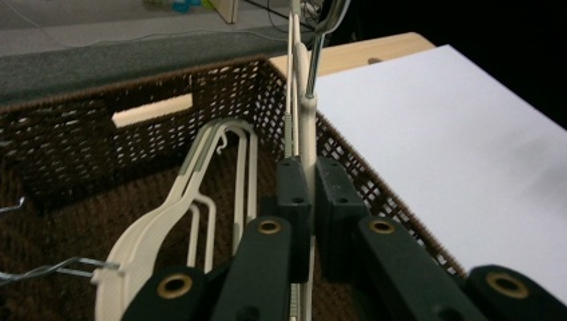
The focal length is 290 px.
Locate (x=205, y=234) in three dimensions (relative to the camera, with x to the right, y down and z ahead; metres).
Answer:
(-0.082, 0.077, 0.301)

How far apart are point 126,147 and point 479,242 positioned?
451 millimetres

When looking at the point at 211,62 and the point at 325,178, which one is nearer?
the point at 325,178

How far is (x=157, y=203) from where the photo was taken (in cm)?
30.8

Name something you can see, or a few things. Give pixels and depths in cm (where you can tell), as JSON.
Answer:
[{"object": "wicker basket", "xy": [134, 134], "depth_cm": 29.4}, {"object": "cream hanger", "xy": [306, 126]}]

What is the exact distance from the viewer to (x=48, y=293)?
21.9cm

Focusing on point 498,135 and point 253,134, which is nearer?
point 253,134

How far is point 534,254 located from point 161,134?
50.9cm

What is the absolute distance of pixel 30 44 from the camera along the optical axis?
4.197 ft

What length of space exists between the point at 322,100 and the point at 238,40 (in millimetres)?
1352

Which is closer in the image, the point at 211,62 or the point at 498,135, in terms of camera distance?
the point at 498,135

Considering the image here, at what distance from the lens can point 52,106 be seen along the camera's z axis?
22.8 centimetres

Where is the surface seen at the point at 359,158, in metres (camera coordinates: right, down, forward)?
(0.067, -0.002, 0.259)

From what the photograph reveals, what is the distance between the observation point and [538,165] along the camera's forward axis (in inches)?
20.40

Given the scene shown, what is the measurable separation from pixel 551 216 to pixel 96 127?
0.627 meters

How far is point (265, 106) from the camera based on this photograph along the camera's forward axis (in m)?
0.350

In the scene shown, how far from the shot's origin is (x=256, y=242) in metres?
0.068

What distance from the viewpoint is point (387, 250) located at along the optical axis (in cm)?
6.5
